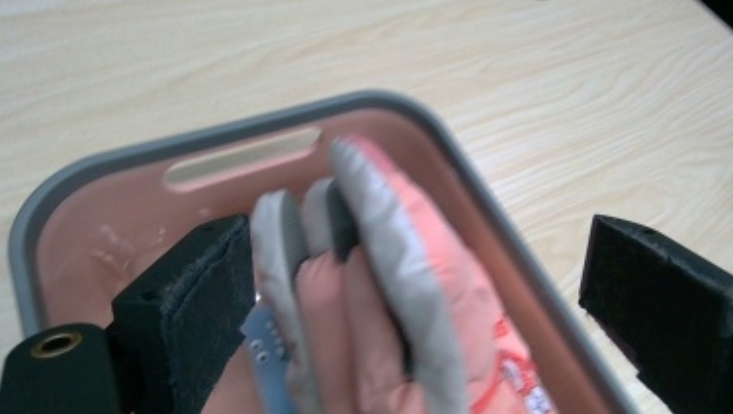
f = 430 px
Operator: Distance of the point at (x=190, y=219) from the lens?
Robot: 23.5 centimetres
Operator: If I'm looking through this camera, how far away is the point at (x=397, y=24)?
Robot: 40.0 centimetres
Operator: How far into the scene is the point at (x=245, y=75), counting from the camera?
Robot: 33.5 centimetres
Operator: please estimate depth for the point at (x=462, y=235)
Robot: 22.6 centimetres
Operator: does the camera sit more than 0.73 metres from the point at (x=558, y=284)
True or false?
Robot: false
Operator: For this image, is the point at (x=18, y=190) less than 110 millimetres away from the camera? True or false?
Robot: false
